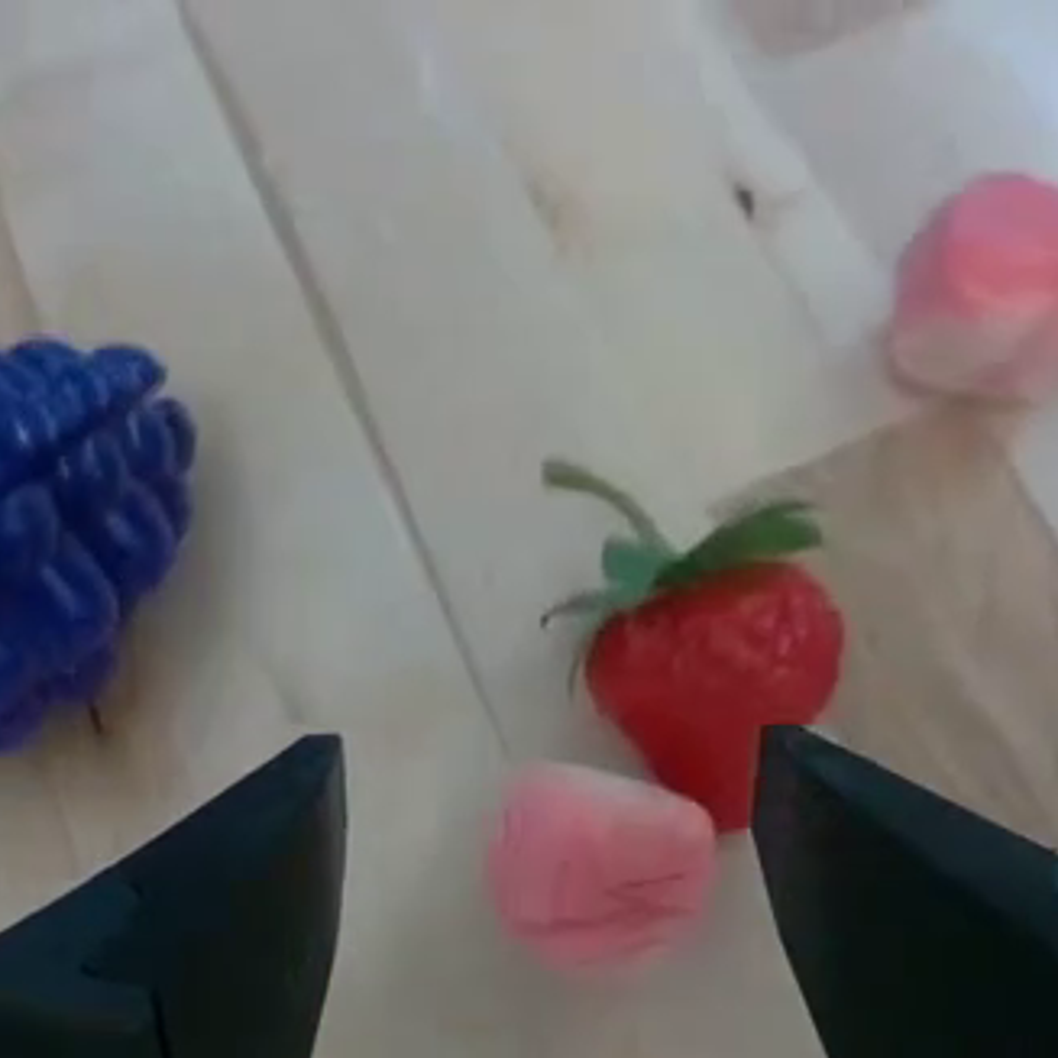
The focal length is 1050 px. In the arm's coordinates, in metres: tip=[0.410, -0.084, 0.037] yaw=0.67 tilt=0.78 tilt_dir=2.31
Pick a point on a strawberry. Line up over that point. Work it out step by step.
Strawberry: pixel (719, 632)
Going straight down, the gripper lands at: (542, 814)
Error right in the picture ≈ 0.022 m
Error up in the picture ≈ 0.020 m
Picture right, in the arm's axes = (cos(yaw), sin(yaw)) = (cos(0.67), sin(0.67)) = (0.784, 0.621)
Picture up, in the arm's axes = (-sin(yaw), cos(yaw)) = (-0.621, 0.784)
Move = error right × picture right + error up × picture up = 0.022 × (0.784, 0.621) + 0.020 × (-0.621, 0.784) = (0.005, 0.029) m
Target = tip + move = (0.410, -0.084) + (0.005, 0.029) = (0.415, -0.055) m
Length of the move = √(0.005² + 0.029²) = 0.029 m
Lined up to begin with (within 0.02 m)? 0.029 ≥ 0.02, so no
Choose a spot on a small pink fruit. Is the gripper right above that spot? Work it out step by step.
Small pink fruit: pixel (1007, 273)
Going straight down, the gripper lands at: (542, 814)
Error right in the picture ≈ 0.067 m
Error up in the picture ≈ 0.072 m
Picture right, in the arm's axes = (cos(yaw), sin(yaw)) = (cos(0.67), sin(0.67)) = (0.784, 0.621)
Picture up, in the arm's axes = (-sin(yaw), cos(yaw)) = (-0.621, 0.784)
Move = error right × picture right + error up × picture up = 0.067 × (0.784, 0.621) + 0.072 × (-0.621, 0.784) = (0.008, 0.098) m
Target = tip + move = (0.410, -0.084) + (0.008, 0.098) = (0.418, 0.014) m
Length of the move = √(0.008² + 0.098²) = 0.098 m
Lined up (within 0.02 m)? 0.098 ≥ 0.02, so no
